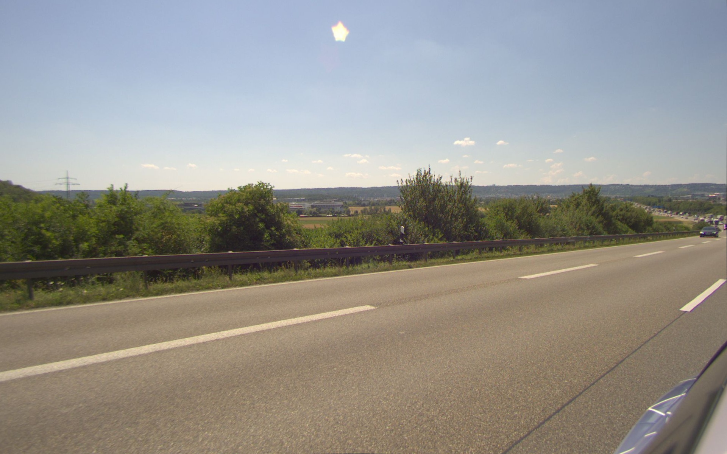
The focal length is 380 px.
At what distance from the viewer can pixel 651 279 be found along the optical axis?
406 inches

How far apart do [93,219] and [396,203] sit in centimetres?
1618

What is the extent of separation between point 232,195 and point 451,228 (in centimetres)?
1296

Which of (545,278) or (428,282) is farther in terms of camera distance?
(545,278)

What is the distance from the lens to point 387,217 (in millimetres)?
19459

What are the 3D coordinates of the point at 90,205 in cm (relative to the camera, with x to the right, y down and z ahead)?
(-845, -53, 1184)

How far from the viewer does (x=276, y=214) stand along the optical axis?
13.7 meters

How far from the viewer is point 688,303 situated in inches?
278

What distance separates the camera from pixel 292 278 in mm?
10071

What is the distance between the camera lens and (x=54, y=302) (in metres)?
6.89

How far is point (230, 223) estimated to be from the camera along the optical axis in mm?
12357

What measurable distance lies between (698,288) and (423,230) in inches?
478

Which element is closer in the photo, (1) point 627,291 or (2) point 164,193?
(1) point 627,291

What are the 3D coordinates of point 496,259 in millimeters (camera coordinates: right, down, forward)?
(5817, 1499, 15801)

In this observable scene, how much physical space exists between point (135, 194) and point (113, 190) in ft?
3.49

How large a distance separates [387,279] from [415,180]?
46.7 ft

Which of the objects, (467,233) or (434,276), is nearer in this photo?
(434,276)

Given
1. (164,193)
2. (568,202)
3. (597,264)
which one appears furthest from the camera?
(568,202)

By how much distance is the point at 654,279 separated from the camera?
33.7 ft

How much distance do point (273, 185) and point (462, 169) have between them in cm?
1504

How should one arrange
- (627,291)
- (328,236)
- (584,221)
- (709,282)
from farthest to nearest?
(584,221), (328,236), (709,282), (627,291)

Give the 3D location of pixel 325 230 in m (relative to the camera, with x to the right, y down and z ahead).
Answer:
(-1.62, 0.39, 18.23)

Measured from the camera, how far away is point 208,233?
13.1m
